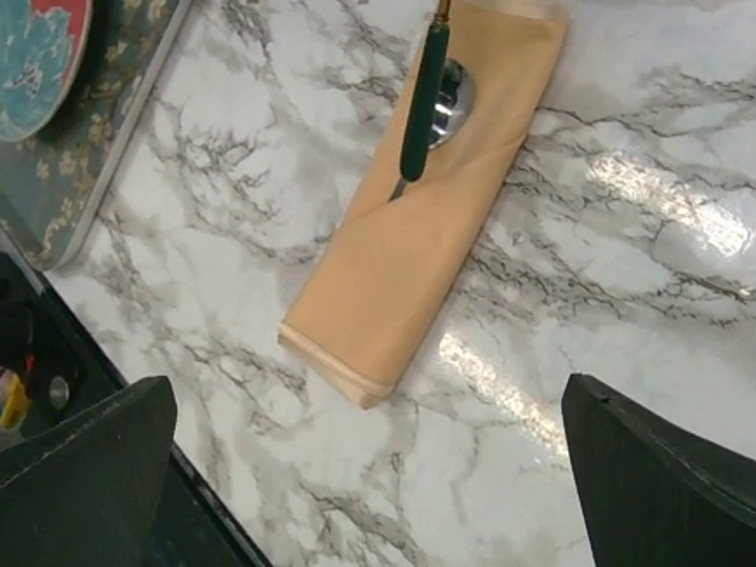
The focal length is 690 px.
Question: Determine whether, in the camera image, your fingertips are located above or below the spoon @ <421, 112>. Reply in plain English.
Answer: In the camera image, the fingertips are below the spoon @ <421, 112>.

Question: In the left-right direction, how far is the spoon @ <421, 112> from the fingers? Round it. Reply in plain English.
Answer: Just about 2 centimetres right.

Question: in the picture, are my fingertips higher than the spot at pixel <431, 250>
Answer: No.

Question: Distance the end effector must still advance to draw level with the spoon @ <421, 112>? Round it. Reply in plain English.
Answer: About 21 centimetres.

